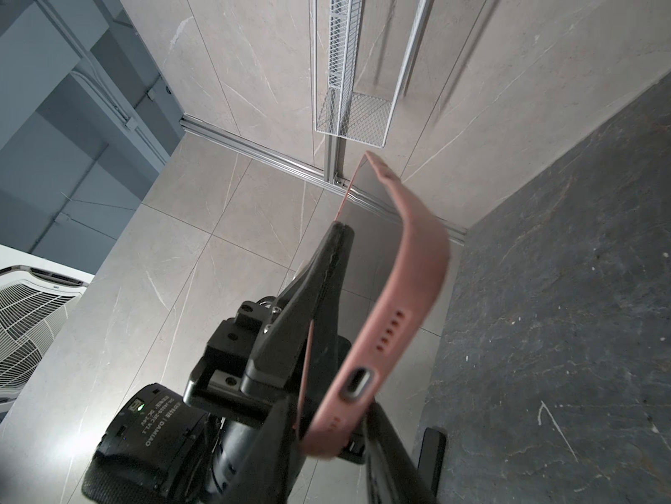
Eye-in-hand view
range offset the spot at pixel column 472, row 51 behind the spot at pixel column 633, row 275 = 0.141 meters
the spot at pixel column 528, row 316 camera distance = 0.416 meters
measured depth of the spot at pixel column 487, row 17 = 0.389 meters
